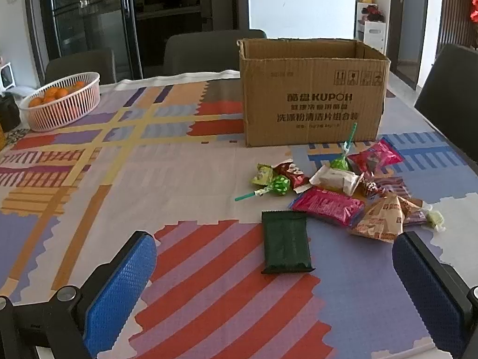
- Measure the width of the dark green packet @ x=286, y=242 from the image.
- 4.8 cm
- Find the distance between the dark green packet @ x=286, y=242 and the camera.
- 29.9 cm
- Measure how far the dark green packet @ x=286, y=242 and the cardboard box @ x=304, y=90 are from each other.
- 22.9 cm
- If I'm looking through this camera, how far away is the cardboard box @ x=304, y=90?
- 42.3 cm
